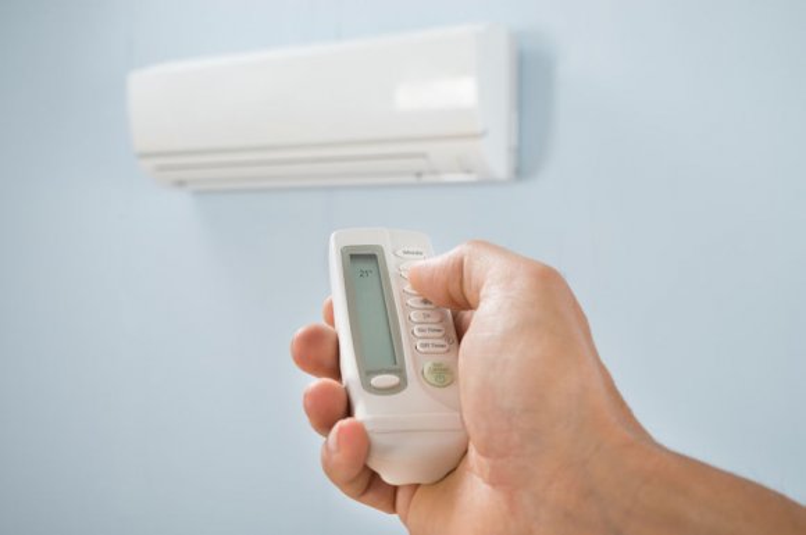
Query: In this image, is the white remote control located at (395, 356) narrower than 11 cm? Yes or no?
Result: yes
Query: Does the remote control lcd screen fit in 3 cm of space side to side? Yes or no?
Result: yes
Query: What's the distance to the white remote control located at (395, 356) from the camera position?
Result: approx. 66.0 cm
Query: How much does the white remote control located at (395, 356) measure along its longest side?
Result: approx. 12.9 cm
Query: Please report the distance between the lens and the remote control lcd screen.
Result: approx. 67.4 cm
